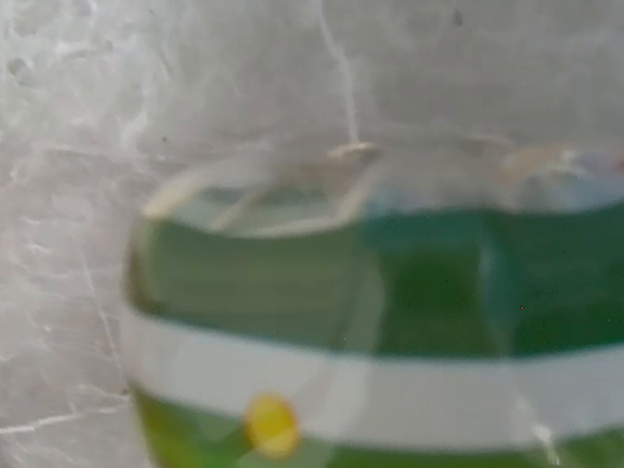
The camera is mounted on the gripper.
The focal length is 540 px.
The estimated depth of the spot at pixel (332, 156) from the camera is 108 mm.
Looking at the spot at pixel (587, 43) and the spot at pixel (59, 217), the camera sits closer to the spot at pixel (587, 43).
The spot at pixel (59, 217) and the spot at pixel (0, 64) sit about 39 mm from each other.
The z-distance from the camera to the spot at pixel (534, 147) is 83 mm.
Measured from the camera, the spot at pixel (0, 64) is 170 mm away.
